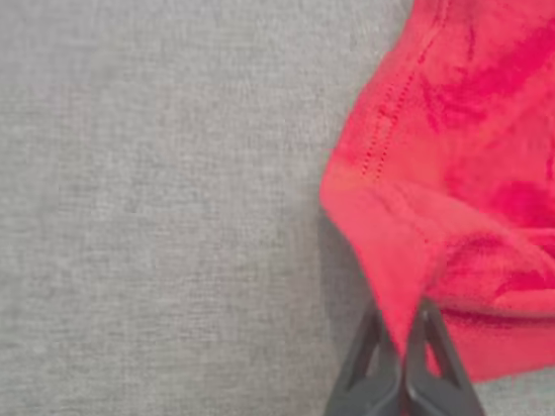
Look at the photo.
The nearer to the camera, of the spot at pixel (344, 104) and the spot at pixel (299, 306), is the spot at pixel (299, 306).
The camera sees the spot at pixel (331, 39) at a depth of 8.2 in.
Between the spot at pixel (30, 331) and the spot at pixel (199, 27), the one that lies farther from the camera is the spot at pixel (199, 27).
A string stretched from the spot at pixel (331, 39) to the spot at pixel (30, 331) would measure 5.7 in.
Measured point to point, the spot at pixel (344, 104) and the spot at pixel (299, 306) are 3.1 in apart.
